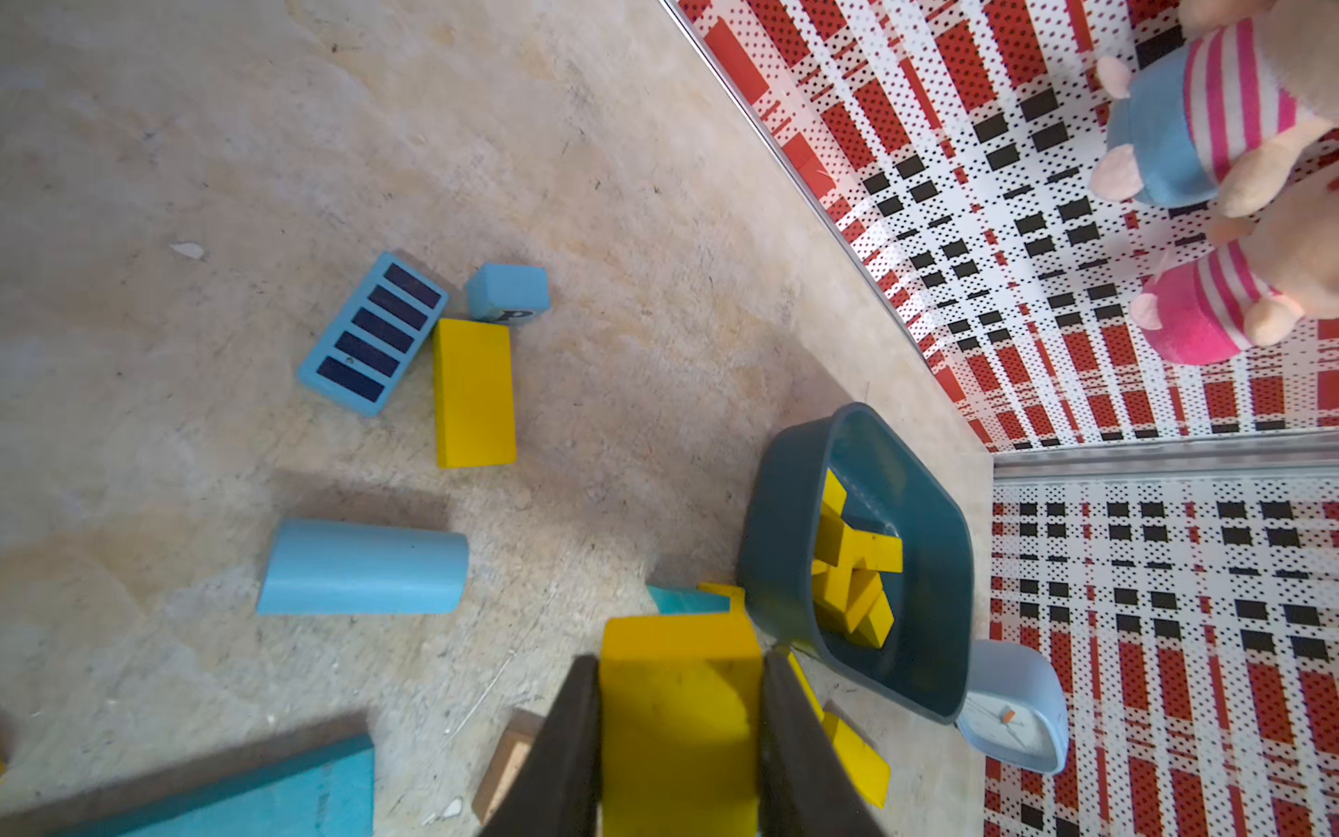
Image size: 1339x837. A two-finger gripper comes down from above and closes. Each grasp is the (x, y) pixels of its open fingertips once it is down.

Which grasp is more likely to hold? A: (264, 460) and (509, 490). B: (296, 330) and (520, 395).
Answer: B

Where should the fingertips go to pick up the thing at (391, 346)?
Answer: [[285, 326], [518, 373]]

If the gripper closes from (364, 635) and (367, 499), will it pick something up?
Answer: Yes

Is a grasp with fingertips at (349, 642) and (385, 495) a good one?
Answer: Yes

